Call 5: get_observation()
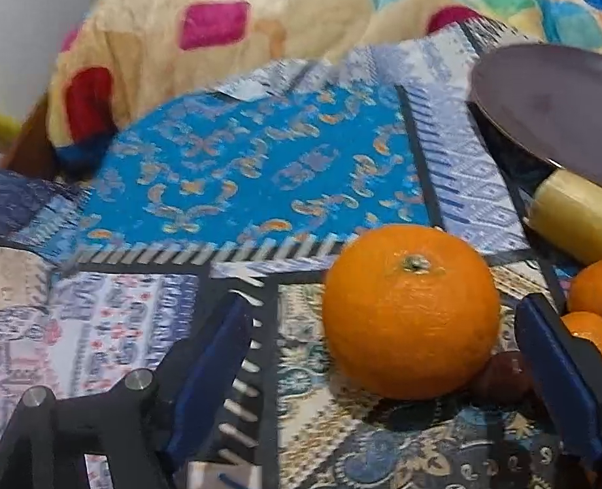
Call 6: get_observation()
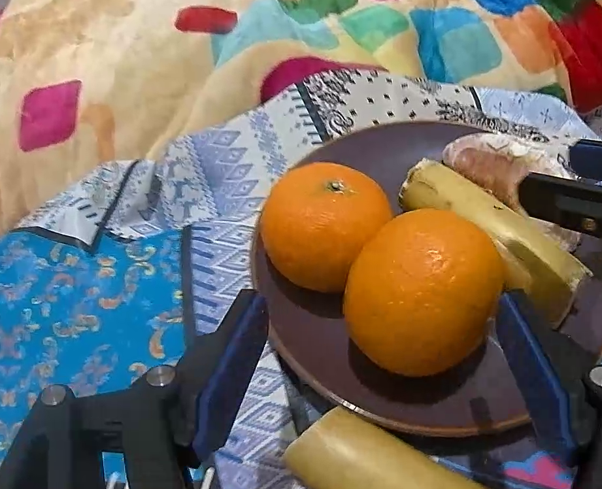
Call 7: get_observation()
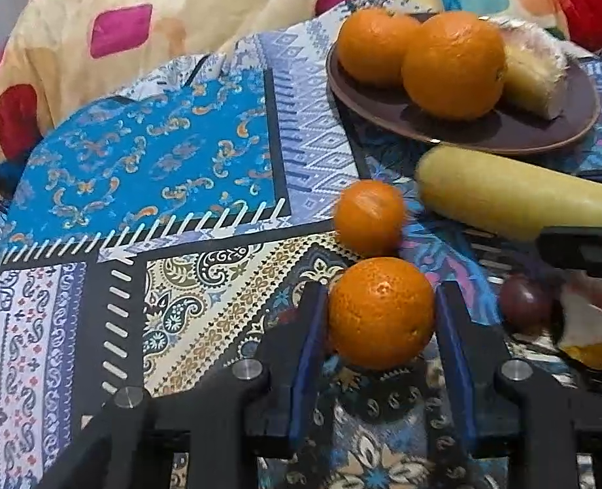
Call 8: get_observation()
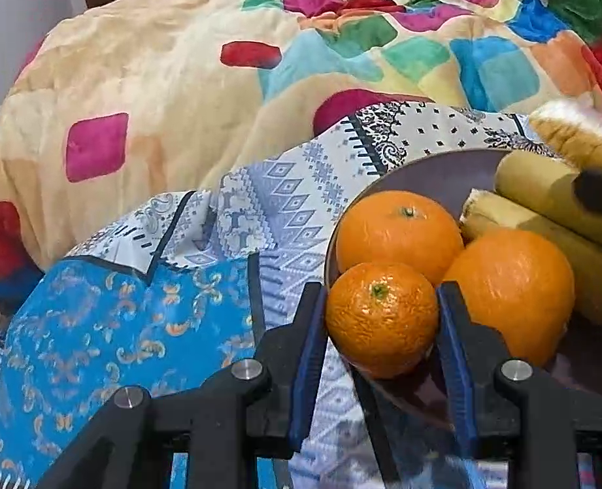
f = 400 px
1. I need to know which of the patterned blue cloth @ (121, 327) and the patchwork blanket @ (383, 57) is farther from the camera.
the patchwork blanket
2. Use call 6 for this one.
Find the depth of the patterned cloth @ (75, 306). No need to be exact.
~8 inches
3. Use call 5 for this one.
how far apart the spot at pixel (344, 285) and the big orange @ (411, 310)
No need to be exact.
~1 inch
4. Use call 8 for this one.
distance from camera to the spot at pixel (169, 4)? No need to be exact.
~26 inches
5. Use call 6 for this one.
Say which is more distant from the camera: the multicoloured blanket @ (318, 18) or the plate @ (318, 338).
the multicoloured blanket
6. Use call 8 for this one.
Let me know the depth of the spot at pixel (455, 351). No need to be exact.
~3 inches
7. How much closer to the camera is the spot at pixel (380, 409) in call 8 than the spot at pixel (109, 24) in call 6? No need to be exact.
12 inches
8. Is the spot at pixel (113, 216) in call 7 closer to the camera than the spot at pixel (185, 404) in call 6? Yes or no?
no
